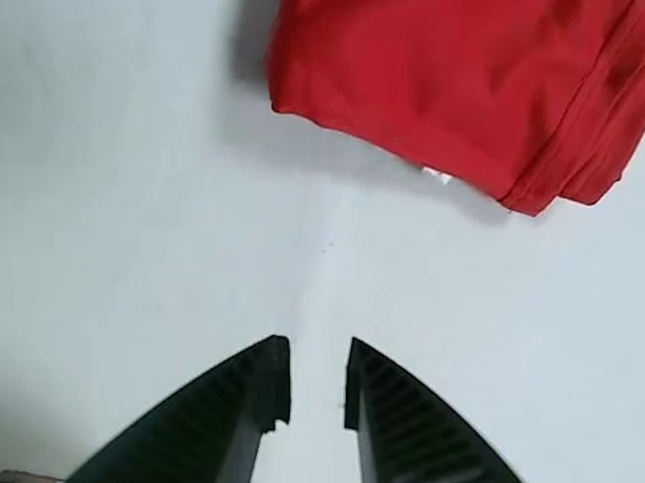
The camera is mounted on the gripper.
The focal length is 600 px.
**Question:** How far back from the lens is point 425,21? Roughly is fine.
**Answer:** 229 millimetres.

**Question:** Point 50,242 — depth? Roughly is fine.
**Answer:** 245 millimetres.

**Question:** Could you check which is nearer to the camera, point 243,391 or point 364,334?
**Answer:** Point 243,391.

